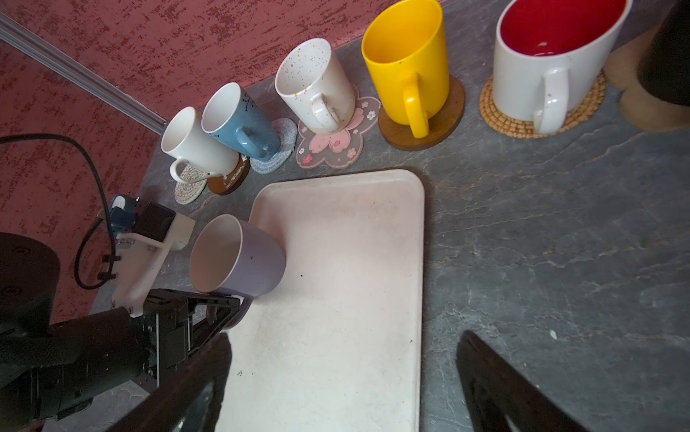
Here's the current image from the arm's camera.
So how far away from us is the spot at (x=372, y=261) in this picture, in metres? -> 0.286 m.
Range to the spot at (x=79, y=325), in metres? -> 0.181 m.
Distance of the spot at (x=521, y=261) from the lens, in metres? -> 0.225 m.
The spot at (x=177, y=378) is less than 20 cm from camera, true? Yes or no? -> Yes.
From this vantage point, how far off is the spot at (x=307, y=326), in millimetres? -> 296 mm.
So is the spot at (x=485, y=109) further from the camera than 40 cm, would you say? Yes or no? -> No.
